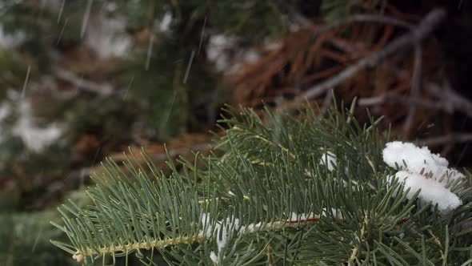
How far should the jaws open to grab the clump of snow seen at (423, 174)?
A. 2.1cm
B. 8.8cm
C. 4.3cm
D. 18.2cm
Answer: C.
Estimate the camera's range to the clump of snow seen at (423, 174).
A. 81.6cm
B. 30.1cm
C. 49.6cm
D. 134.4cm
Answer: C.
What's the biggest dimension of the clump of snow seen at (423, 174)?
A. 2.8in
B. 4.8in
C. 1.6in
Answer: A.
